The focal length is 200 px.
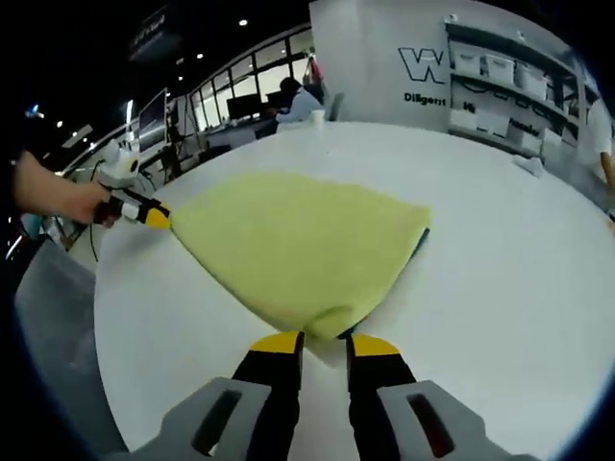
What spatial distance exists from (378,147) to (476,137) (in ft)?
6.529

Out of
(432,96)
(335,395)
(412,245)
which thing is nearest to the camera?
(335,395)

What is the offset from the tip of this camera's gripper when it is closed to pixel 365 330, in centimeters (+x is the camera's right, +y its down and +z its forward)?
(2.2, 0.9, 0.5)

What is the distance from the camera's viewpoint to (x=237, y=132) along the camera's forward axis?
6.744ft

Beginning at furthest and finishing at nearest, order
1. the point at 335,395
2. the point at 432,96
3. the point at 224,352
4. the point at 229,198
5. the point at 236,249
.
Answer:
the point at 432,96, the point at 229,198, the point at 236,249, the point at 224,352, the point at 335,395

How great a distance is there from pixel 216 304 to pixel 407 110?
8.781ft

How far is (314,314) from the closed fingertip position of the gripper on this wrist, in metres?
0.018

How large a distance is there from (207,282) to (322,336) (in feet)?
0.432

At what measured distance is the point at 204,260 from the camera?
8.15 inches

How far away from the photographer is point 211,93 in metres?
4.150

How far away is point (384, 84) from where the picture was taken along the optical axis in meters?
1.845

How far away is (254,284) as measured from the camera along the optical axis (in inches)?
6.78

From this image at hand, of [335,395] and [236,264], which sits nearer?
[335,395]

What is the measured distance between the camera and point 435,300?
0.141 metres

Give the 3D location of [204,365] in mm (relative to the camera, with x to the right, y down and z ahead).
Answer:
(-87, 96, 116)

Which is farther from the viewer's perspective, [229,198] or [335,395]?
[229,198]

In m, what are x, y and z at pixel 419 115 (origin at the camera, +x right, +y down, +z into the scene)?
(1.208, -1.493, 1.884)

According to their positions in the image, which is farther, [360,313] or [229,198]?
[229,198]

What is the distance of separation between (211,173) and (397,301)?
0.559 meters

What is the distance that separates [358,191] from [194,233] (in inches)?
9.53

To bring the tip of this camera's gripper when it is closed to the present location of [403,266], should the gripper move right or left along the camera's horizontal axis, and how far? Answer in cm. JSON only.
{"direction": "right", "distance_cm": 6.0}

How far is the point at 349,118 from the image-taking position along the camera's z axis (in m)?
2.272

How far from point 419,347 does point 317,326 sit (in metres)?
0.073

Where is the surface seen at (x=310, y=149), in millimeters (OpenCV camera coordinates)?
(-21, -249, 518)

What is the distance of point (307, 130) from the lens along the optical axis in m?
0.841

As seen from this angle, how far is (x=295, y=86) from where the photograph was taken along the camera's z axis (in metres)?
1.682

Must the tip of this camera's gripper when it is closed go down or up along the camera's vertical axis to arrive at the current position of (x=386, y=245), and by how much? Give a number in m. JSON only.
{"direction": "up", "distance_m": 0.051}
